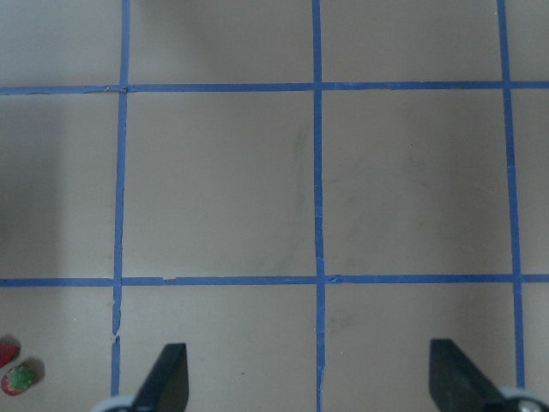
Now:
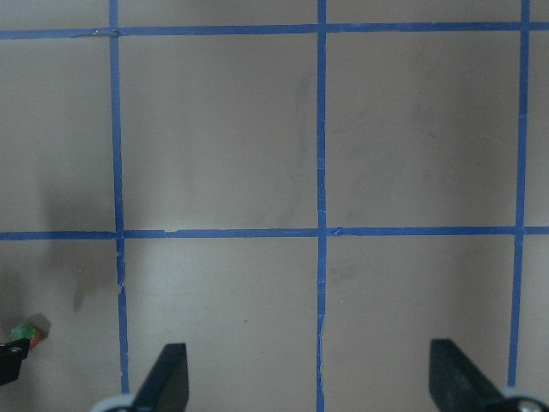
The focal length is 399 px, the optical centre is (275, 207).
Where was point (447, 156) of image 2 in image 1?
[441, 205]
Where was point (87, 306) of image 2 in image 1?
[80, 357]
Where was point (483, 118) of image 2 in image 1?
[473, 168]
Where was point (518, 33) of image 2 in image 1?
[501, 91]
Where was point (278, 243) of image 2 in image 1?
[276, 291]
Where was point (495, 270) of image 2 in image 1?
[496, 319]
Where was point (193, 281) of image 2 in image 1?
[189, 331]
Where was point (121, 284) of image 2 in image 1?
[116, 333]
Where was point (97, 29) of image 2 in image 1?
[108, 86]
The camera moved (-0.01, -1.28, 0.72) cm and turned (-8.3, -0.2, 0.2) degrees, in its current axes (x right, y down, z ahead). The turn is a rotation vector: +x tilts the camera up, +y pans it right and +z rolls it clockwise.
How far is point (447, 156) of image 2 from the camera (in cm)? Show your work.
Same point in image 1: (441, 205)
Lens distortion: small
Without the rotation = (441, 205) rotated by (8.3, 0.2, -0.2) degrees = (444, 146)
Shift in y = 146 - 156 = -10 px
Pixels from centre = 146 - 207 = -61 px
Depth = (focal length · move down - pixels from centre · move ahead) / shift = (399 · (-1.28) - (-61) · 0.72) / (-10) = (-510.72 - (-43.92)) / (-10) = -466.8 / (-10) = 46.7 cm
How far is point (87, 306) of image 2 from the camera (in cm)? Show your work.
Same point in image 1: (80, 357)
Lens distortion: small
Without the rotation = (80, 357) rotated by (8.3, 0.2, -0.2) degrees = (90, 294)
Shift in y = 294 - 306 = -12 px
Pixels from centre = 294 - 207 = 87 px
Depth = (focal length · move down - pixels from centre · move ahead) / shift = (399 · (-1.28) - 87 · 0.72) / (-12) = (-510.72 - 62.64) / (-12) = -573.36 / (-12) = 47.8 cm
